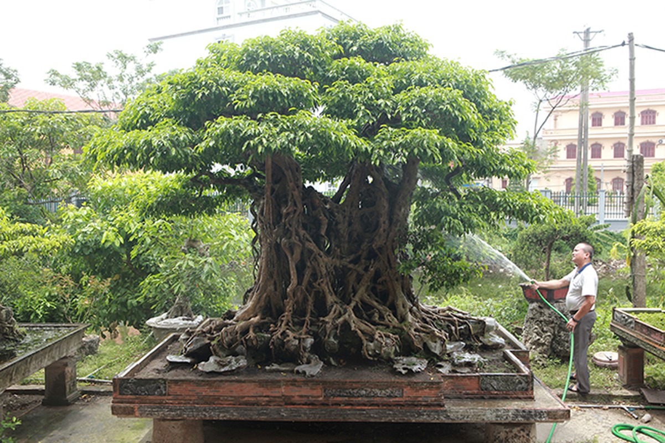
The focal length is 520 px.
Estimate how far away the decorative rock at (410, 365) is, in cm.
466.0
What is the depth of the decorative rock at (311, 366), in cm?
465.2
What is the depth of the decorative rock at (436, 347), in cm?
505.5
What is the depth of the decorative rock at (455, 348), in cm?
532.8
